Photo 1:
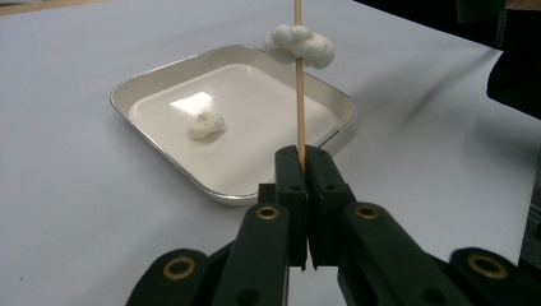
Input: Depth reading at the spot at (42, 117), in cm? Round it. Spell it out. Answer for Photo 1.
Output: twenty centimetres
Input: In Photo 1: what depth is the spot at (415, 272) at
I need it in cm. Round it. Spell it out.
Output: five centimetres
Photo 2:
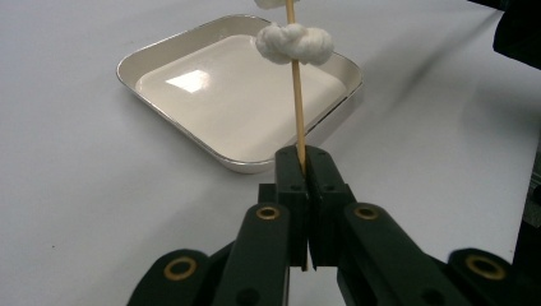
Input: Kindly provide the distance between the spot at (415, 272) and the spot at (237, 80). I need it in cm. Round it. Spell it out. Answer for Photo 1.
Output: twenty-four centimetres
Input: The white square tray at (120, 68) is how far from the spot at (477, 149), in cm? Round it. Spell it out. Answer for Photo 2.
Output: twenty-seven centimetres
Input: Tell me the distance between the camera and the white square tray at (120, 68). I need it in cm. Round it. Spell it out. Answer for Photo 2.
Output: twenty centimetres
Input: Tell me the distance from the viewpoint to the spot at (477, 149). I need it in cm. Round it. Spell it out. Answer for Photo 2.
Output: twenty-one centimetres
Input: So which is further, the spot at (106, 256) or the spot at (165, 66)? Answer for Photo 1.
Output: the spot at (165, 66)
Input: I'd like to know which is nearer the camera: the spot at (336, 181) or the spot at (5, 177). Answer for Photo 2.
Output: the spot at (336, 181)
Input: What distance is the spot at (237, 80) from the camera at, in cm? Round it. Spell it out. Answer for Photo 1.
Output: twenty-six centimetres
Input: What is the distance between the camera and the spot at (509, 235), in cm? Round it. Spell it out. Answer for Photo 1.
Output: eighteen centimetres
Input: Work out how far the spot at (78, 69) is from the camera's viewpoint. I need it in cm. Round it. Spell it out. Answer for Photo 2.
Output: twenty-three centimetres
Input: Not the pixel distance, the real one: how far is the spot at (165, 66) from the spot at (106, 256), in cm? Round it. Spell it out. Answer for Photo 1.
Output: sixteen centimetres
